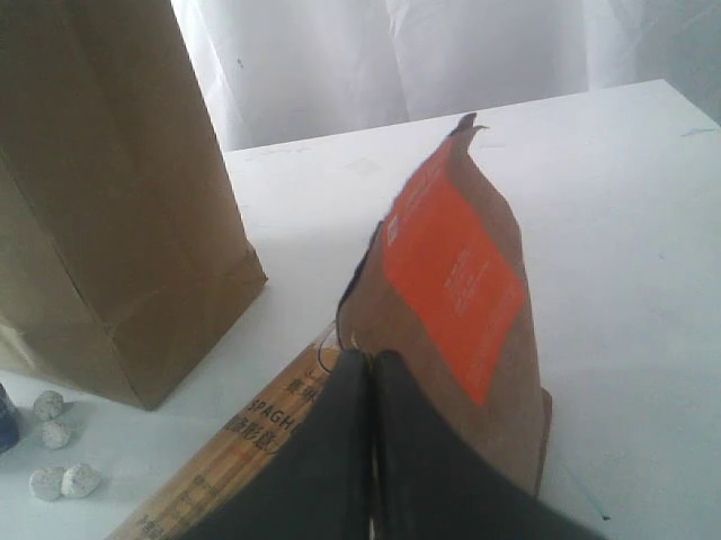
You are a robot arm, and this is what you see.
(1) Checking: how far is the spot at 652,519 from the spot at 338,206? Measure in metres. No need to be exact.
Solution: 0.40 m.
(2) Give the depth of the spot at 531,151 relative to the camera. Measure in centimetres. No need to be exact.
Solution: 60 cm.
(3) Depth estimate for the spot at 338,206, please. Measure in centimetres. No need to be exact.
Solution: 59 cm.
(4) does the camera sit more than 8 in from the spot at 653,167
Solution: Yes.
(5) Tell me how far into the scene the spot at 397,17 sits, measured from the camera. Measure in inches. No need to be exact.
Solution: 30 in.
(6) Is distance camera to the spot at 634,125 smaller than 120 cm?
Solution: Yes.
